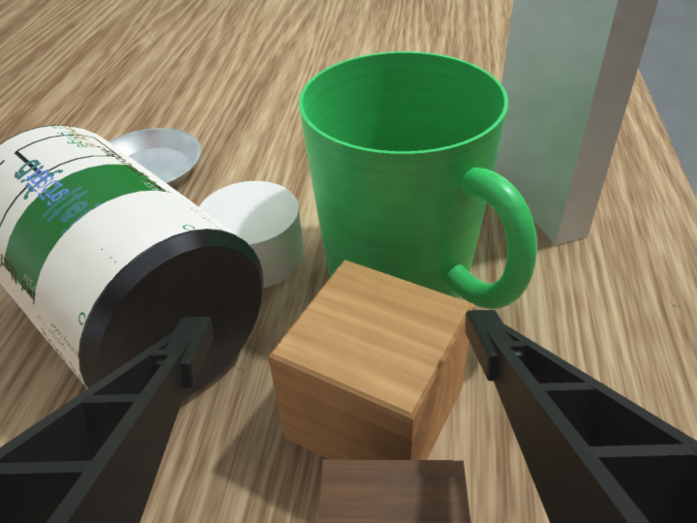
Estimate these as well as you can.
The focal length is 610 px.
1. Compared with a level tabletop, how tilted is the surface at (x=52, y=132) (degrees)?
16°
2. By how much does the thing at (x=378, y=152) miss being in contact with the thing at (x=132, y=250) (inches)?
1.3 inches
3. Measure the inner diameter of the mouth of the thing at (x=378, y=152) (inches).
2.9 inches
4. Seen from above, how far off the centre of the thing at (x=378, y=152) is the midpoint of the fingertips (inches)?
3.7 inches
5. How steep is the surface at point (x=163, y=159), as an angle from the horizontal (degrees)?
0°
